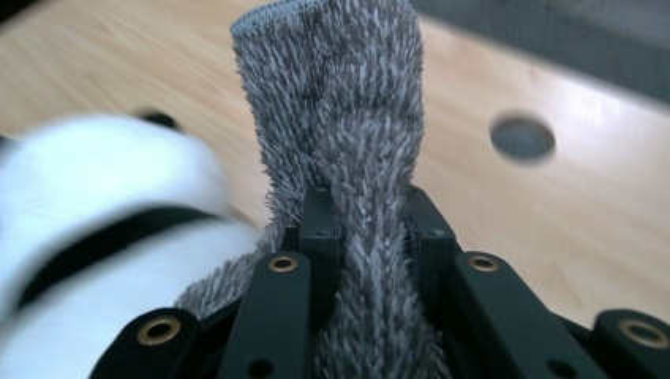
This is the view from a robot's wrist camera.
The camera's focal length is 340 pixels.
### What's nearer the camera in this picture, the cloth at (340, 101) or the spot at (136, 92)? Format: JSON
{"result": "cloth at (340, 101)"}

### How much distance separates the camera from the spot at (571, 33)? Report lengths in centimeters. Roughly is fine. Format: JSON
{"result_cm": 120}

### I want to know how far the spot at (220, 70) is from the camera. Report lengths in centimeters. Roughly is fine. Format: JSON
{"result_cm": 34}

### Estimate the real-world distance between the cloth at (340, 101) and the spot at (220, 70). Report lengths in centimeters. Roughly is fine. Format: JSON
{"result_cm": 29}

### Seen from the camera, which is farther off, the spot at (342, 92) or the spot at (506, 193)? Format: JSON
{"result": "spot at (506, 193)"}

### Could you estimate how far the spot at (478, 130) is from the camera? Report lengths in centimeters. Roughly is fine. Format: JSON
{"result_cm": 28}

